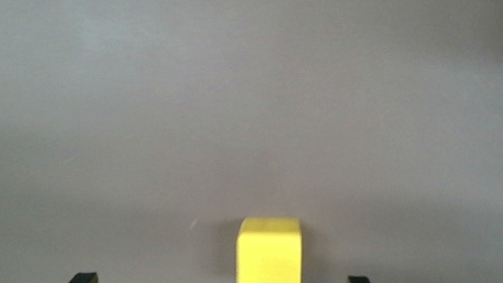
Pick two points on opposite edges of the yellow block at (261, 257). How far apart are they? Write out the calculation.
Physical span ≈ 5.0 cm
Endpoints: (236, 257), (301, 257)
Apparent span = 301 - 236 = 65 px
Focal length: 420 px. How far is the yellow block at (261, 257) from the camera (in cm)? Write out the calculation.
Depth = focal length * physical span / apparent span = 420 * 5.0 / 65 = 32.3 cm
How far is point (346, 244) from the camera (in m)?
0.374
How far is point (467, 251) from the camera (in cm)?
36.5
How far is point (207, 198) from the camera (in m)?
0.383
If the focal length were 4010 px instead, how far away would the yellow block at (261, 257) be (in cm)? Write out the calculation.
Depth = focal length * physical span / apparent span = 4010 * 5.0 / 65 = 308.5 cm
